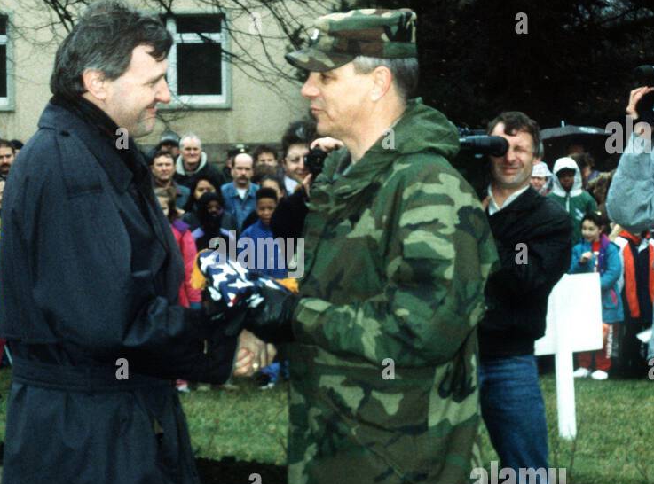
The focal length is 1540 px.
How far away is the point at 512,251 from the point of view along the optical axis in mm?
6085

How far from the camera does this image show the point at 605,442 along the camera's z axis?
10.7m

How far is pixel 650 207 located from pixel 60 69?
3234 mm

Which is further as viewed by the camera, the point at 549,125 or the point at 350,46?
the point at 549,125

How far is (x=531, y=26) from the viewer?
24.8 m

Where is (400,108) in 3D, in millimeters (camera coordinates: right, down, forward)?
(180, -327, 3798)

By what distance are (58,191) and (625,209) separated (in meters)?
3.34

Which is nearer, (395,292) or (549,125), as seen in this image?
(395,292)

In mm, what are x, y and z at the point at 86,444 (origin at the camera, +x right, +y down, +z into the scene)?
(-563, 474, 3561)

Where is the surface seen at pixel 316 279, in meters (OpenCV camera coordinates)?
(-0.03, 0.09, 3.72)

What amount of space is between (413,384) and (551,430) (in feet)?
25.4

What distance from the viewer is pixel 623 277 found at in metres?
15.4

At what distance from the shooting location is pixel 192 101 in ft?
103

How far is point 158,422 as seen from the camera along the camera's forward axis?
368 cm

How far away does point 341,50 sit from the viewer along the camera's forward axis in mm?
3749

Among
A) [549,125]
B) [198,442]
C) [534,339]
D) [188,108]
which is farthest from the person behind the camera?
[549,125]

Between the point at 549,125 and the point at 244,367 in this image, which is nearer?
the point at 244,367

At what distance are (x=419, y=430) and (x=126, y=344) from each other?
72cm

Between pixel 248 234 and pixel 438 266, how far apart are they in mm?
9808

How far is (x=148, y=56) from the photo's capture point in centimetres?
380

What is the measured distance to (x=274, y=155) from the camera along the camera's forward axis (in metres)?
16.0

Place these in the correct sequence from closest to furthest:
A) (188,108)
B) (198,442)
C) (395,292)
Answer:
(395,292) → (198,442) → (188,108)

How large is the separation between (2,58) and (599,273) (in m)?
19.2
